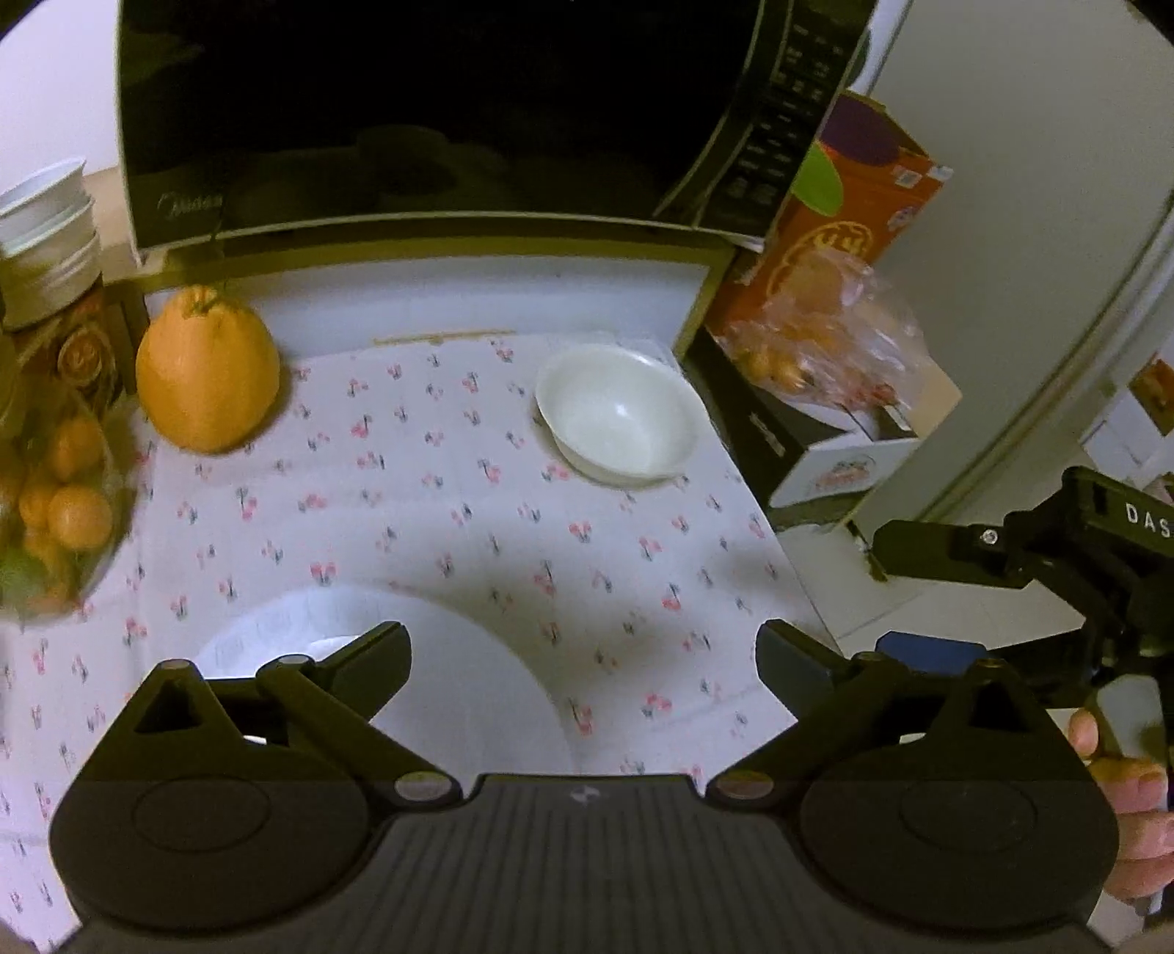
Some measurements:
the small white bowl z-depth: 38 cm
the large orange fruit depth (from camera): 23 cm
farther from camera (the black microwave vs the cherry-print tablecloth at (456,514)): The cherry-print tablecloth
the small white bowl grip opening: 11 cm
